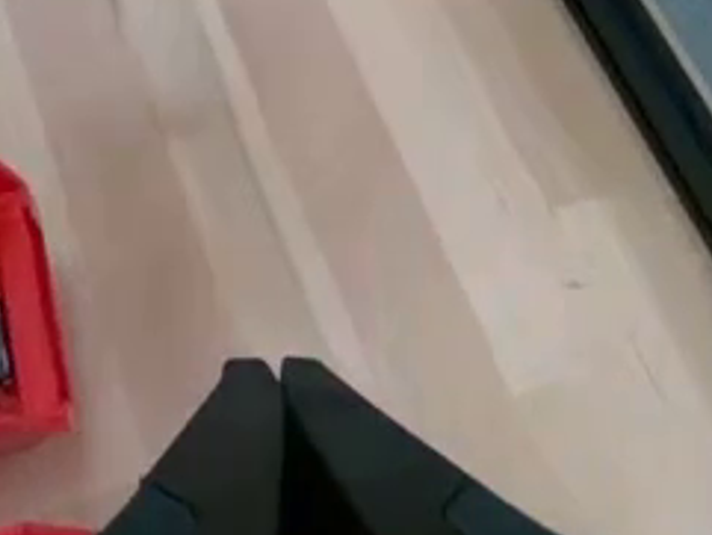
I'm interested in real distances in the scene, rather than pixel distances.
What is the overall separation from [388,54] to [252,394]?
14.30 inches

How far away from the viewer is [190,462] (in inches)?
3.05

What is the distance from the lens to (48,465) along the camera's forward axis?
364mm

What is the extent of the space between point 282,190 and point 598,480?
0.553 ft

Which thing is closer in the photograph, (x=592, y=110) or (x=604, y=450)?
(x=604, y=450)

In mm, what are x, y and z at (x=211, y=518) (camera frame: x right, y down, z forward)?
(-10, 18, 68)

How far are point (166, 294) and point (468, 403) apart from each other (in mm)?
128

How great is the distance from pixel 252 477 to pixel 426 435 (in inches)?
12.38

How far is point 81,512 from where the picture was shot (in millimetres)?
360

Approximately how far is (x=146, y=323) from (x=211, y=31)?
14.3 cm

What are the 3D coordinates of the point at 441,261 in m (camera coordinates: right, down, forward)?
(0.033, -0.003, 0.409)

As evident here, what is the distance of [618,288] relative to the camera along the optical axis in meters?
0.41

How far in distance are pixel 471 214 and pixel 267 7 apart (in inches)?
5.30

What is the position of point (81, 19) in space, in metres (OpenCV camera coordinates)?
(-0.129, -0.117, 0.433)

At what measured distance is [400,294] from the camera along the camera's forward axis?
403mm

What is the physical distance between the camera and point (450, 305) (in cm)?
40.4

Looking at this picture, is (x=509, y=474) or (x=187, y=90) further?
(x=187, y=90)

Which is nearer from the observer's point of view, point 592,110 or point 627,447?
point 627,447

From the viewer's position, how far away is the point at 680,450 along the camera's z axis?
393mm

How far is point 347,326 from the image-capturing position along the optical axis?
1.299ft

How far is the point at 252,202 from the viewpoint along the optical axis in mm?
411
